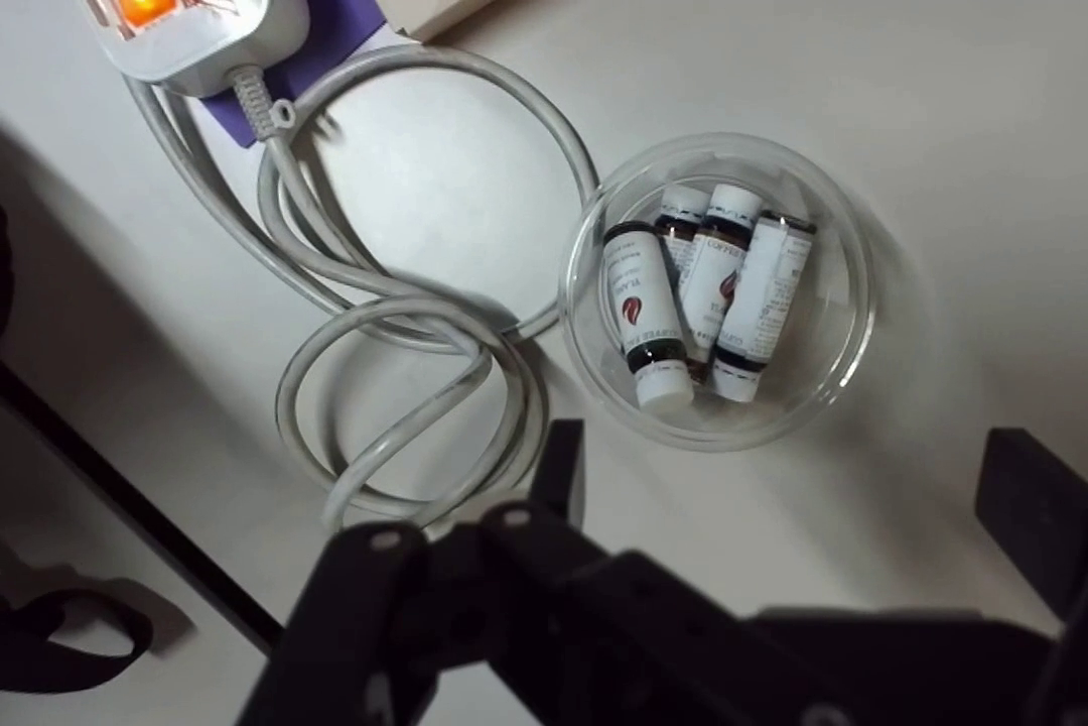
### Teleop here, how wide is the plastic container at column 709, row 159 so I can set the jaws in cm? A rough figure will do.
14 cm

